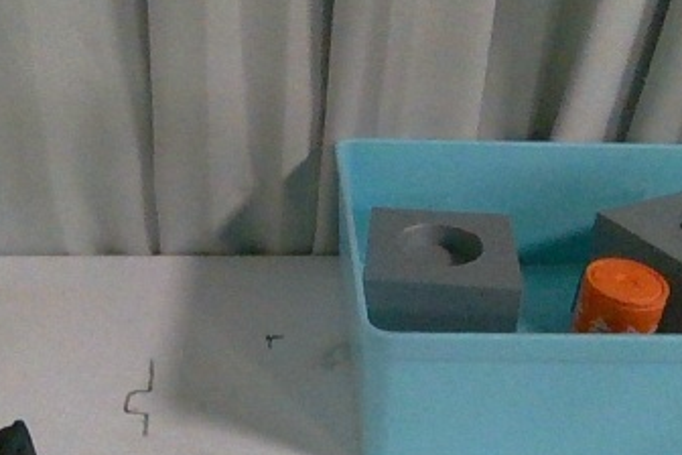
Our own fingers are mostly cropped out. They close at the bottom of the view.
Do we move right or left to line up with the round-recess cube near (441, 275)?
Right for the round-recess cube near (441, 275).
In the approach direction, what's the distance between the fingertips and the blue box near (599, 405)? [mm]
Roughly 238mm ahead of the tips.
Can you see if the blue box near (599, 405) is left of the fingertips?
No.
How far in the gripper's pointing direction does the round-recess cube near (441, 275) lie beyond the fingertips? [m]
Around 0.307m to go.
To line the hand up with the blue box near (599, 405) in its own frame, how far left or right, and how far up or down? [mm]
It's 156mm right and 195mm down.
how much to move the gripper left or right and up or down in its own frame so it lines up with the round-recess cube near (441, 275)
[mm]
You'd move 84mm right and 160mm down.
